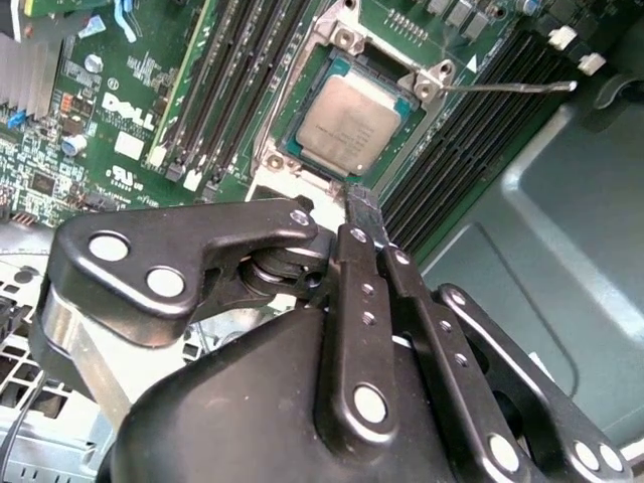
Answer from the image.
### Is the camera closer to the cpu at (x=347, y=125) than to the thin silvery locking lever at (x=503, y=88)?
Nope.

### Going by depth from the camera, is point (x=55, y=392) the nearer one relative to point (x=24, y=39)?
Nope.

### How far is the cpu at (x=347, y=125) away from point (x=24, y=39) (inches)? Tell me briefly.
Straight-line distance, the cpu at (x=347, y=125) to point (x=24, y=39): 5.1 inches.

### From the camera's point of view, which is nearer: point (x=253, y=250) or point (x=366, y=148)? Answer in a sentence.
Of point (x=253, y=250) and point (x=366, y=148), the shallower in depth is point (x=253, y=250).

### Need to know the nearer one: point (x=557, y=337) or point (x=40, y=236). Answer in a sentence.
In this photo, of point (x=557, y=337) and point (x=40, y=236), the one closer to the camera is point (x=557, y=337).

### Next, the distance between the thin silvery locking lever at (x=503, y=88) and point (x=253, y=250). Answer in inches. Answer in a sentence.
Measured point to point, the thin silvery locking lever at (x=503, y=88) and point (x=253, y=250) are 4.8 inches apart.

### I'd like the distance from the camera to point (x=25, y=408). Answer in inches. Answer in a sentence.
Measured from the camera, point (x=25, y=408) is 8.3 inches away.

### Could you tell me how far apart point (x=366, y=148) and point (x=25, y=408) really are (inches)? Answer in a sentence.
The 3D distance between point (x=366, y=148) and point (x=25, y=408) comes to 9.0 inches.

